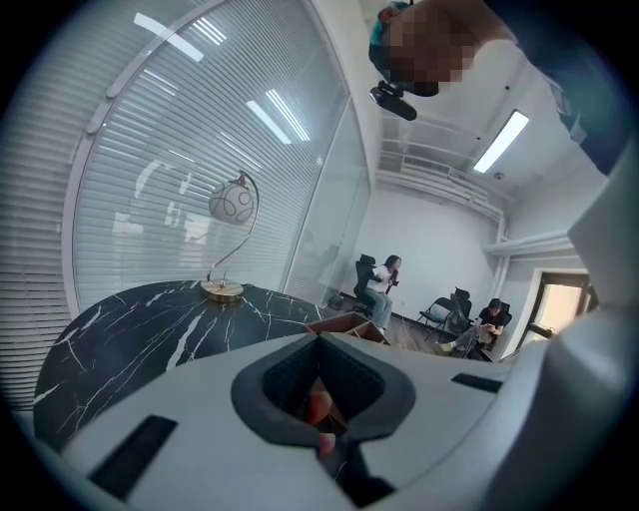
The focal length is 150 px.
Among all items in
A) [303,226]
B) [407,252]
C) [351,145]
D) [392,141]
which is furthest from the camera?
[407,252]

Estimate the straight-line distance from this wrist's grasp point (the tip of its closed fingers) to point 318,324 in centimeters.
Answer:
18.5

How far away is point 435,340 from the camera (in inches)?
79.91

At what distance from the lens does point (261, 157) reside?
582 mm

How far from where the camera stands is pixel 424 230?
2631mm

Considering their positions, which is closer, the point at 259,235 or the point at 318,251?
the point at 259,235

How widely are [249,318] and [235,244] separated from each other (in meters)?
0.38

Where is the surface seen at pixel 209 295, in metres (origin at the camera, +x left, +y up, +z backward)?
(0.342, -0.125, -0.398)

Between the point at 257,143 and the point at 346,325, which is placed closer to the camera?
the point at 346,325

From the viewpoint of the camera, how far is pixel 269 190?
2.289 feet

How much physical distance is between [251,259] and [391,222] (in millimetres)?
2848

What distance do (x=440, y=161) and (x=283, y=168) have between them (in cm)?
329.5

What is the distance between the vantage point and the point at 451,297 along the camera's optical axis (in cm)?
212.4

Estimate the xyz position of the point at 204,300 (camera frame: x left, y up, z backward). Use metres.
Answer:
(0.345, -0.135, -0.376)

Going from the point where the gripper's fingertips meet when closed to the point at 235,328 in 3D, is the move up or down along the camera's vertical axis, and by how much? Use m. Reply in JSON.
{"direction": "down", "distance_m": 0.129}

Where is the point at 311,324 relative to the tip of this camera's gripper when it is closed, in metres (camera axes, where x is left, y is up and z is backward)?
(0.024, -0.074, -0.151)

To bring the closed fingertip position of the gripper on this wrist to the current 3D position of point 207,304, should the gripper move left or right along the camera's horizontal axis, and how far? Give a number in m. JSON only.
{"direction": "left", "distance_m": 0.333}

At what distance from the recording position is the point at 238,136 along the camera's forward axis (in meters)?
0.45

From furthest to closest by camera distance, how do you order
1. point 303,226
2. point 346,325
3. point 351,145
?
point 351,145, point 303,226, point 346,325

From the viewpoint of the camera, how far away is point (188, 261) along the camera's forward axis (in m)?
0.45

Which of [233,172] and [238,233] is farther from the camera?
[238,233]

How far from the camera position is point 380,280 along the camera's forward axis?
214.4 cm

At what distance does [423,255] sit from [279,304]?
3025mm

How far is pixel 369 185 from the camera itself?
8.522ft

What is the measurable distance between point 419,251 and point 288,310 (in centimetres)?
298.5

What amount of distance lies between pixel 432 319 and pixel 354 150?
2.91 metres

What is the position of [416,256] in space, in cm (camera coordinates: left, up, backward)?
(-190.2, -2.4, -265.1)
